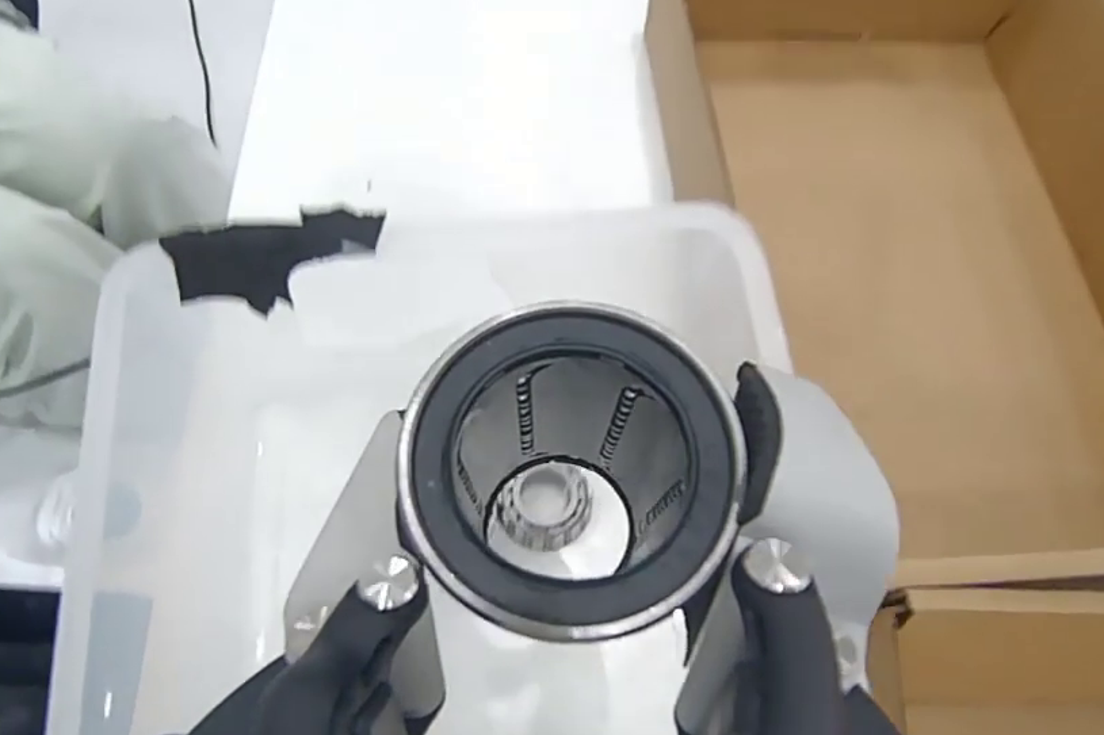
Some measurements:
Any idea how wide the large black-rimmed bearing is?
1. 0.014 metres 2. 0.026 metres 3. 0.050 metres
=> 3
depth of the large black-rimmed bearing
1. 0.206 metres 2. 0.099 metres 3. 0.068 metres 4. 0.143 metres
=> 2
